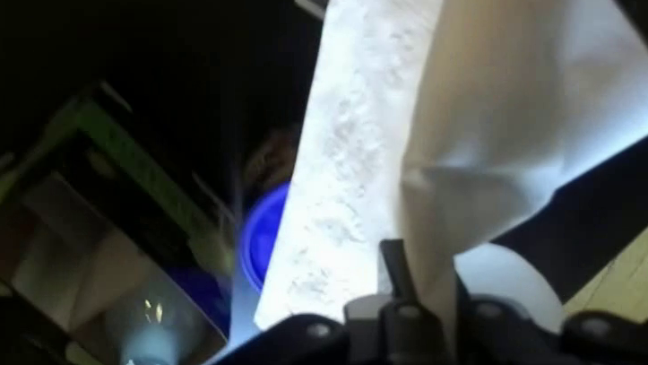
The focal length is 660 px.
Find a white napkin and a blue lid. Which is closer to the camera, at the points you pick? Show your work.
White napkin: at (489, 82), depth ≈ 14.8 cm
Blue lid: at (262, 223), depth ≈ 34.3 cm
Comparison: 14.8 < 34.3
Closer to the camera: white napkin
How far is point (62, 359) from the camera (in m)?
0.274
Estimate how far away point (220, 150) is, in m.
0.375
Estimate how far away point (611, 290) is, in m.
1.539
